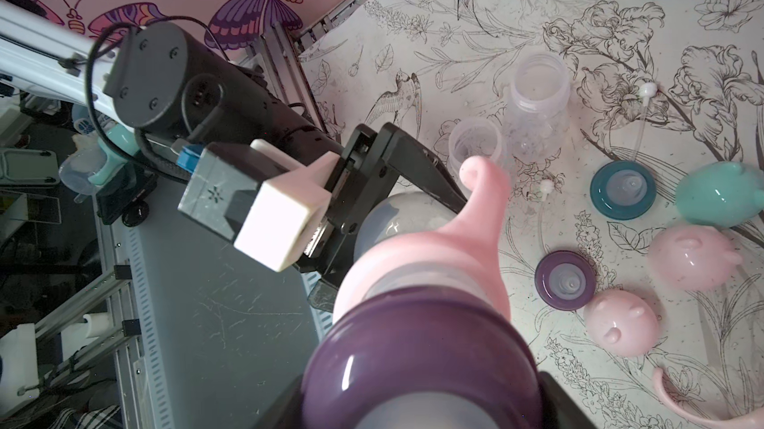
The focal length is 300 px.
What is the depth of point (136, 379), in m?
0.58
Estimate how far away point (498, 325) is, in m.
0.08
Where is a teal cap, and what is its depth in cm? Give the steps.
Position in the image: (719, 194)
Opposite edges: (710, 164), (733, 226)
Size in the image = sqrt((733 - 710)**2 + (226 - 164)**2) = 66 px
True size ~ 6.5 cm
Distance = focal length * true size / size in the image = 300 * 6.5 / 66 = 29.5 cm
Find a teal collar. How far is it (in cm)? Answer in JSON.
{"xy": [622, 190], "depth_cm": 34.5}
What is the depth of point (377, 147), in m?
0.18
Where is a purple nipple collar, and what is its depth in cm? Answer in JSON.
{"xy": [417, 342], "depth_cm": 7.0}
